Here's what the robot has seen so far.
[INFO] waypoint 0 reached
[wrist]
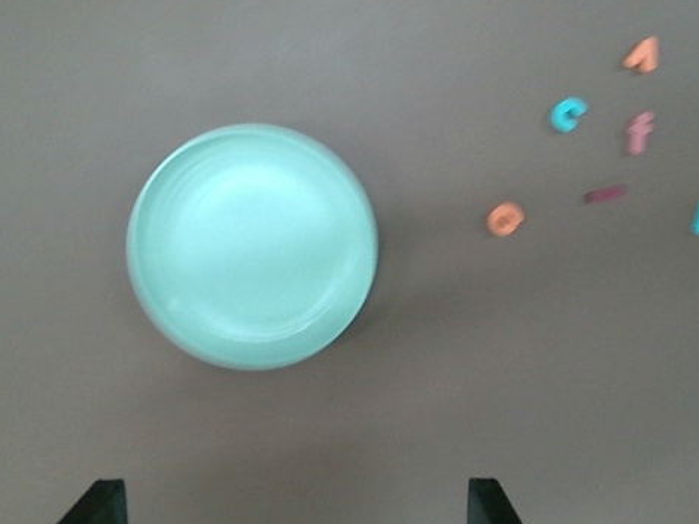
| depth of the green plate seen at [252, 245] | 480 mm |
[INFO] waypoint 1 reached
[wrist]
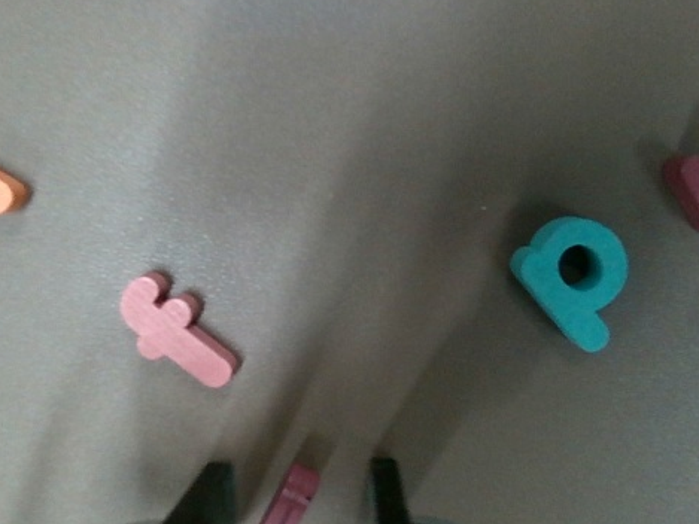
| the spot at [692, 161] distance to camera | 143 mm |
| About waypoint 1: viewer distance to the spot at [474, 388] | 152 mm |
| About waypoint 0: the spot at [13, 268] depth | 477 mm |
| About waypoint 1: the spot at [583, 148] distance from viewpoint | 147 mm |
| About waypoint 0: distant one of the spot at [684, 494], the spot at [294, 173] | the spot at [684, 494] |
